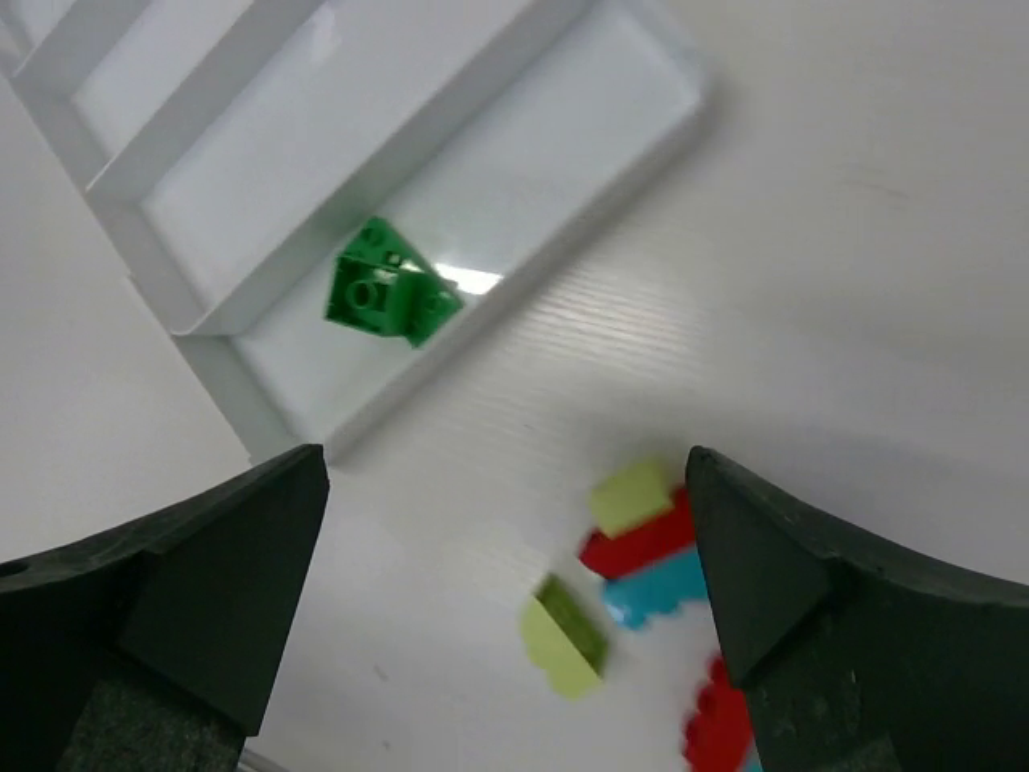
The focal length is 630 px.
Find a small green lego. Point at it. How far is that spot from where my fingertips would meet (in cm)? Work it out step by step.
Where the fingertips would meet: at (503, 462), depth ~ 14.9 cm
Small green lego: at (634, 494), depth ~ 26.4 cm
Ahead = object depth - fingertip depth = 26.4 - 14.9 = 11.5 cm
Right of the fingertips ~ 5.0 cm
Down from the fingertips ~ 2.8 cm
Total distance = sqrt(ahead**2 + right**2 + down**2) = sqrt(11.5**2 + 5.0**2 + 2.8**2) = 12.8 cm
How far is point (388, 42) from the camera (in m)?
0.308
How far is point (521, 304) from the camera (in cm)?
30.2
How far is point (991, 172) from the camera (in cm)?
24.8
